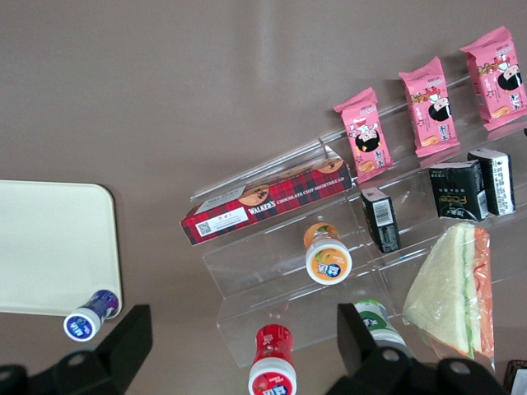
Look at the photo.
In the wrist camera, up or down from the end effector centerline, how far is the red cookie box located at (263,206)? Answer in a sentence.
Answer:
In the eye-in-hand camera, the up/down gap between the gripper's aim and the red cookie box located at (263,206) is 0.6 cm up.
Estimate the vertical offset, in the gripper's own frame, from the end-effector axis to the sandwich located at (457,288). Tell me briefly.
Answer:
Shift 6.4 cm down.
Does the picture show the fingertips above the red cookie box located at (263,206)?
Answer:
No.
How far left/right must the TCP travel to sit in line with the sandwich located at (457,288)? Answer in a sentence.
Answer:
The lateral shift required before the jaws line up with the sandwich located at (457,288) is 20.9 cm to the right.
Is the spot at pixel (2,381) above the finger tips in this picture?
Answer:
No.
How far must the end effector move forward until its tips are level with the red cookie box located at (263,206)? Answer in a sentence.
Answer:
Only counting the approach direction, the red cookie box located at (263,206) is forward of the fingertip plane by 27.9 cm.
